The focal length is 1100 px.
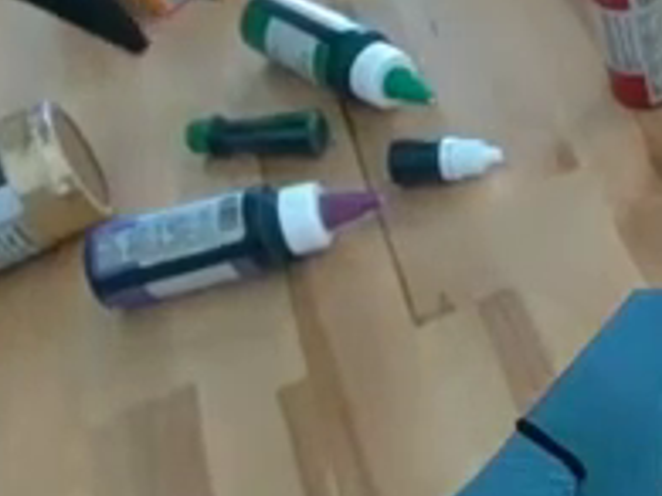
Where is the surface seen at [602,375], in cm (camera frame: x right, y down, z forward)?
(2.1, 1.0, 8.3)

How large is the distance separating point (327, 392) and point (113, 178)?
18.0 cm

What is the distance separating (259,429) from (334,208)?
0.091 metres

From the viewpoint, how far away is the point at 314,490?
40.8 centimetres

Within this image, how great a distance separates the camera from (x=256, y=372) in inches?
17.68

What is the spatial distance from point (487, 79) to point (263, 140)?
105 millimetres

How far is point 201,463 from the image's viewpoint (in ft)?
1.421

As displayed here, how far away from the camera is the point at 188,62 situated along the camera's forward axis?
0.591 meters

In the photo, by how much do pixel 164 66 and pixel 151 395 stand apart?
0.203 metres

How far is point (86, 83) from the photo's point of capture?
0.610 m

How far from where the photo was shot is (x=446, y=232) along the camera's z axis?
458 mm

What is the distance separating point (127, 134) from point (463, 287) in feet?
0.696

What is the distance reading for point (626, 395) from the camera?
0.078 meters

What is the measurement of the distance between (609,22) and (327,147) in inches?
5.76

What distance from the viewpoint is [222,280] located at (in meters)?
0.470

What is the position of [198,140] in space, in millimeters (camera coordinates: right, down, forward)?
(-57, -50, 529)

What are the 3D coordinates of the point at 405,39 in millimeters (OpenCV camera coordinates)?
(37, -103, 544)

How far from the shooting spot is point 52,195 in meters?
0.501
